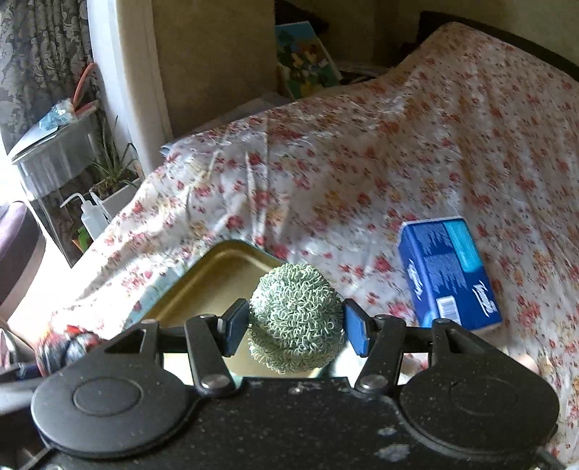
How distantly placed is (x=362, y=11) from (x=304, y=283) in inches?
45.57

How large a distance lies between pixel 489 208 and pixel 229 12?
662mm

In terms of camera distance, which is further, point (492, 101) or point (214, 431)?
point (492, 101)

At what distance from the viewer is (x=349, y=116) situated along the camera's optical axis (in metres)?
0.528

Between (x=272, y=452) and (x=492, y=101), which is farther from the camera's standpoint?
(x=492, y=101)

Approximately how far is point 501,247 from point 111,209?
30.78 inches

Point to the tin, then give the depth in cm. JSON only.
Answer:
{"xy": [214, 282], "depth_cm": 34.0}

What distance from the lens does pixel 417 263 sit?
293 mm

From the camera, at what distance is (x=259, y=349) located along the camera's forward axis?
0.395 ft

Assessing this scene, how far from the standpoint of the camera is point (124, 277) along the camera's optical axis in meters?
0.353

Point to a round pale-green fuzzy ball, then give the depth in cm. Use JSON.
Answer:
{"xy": [297, 318], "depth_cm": 11.8}

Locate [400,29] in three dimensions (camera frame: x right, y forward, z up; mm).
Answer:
(453, 858, 916)

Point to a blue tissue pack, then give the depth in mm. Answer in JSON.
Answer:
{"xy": [449, 275], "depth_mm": 268}

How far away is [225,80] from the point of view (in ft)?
1.666

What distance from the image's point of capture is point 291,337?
4.53 inches

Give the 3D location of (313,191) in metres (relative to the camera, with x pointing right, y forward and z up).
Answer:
(0.023, 0.381, 0.066)

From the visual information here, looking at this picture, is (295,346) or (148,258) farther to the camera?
(148,258)

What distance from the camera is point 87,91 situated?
57.0 cm

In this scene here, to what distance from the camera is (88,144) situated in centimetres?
58.4

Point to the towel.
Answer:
(67, 347)

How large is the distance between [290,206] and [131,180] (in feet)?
1.447
